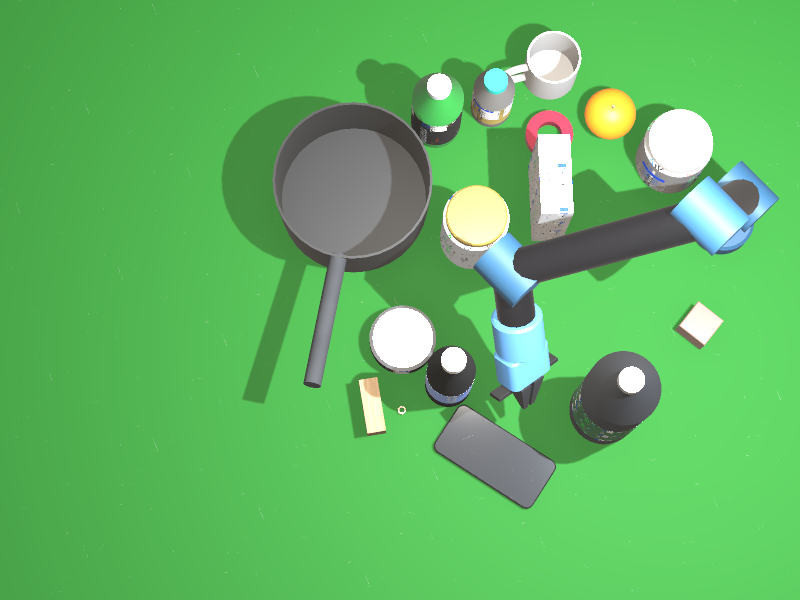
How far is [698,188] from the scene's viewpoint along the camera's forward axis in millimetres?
2235

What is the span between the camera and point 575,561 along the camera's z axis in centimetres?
262.8

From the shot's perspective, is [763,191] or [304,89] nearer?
[763,191]

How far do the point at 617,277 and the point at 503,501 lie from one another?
12.86 inches

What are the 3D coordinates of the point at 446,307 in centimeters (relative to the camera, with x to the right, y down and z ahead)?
(6.0, 1.0, 268.1)

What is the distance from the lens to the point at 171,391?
8.727 feet

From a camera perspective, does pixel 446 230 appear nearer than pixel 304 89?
Yes

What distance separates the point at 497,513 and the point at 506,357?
264 millimetres

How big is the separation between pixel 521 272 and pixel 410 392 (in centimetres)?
34.4

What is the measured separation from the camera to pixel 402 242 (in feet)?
8.49

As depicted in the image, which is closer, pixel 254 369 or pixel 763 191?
pixel 763 191

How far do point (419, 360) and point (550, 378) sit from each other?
6.84 inches

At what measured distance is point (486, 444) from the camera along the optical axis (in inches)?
104.08

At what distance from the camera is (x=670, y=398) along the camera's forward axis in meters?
2.66

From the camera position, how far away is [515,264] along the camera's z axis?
2383 millimetres

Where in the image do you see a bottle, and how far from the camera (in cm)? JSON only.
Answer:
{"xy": [437, 109], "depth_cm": 256.5}

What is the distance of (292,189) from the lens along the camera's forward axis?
2.70 m

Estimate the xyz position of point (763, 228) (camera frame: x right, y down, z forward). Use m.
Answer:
(0.474, -0.093, 2.701)
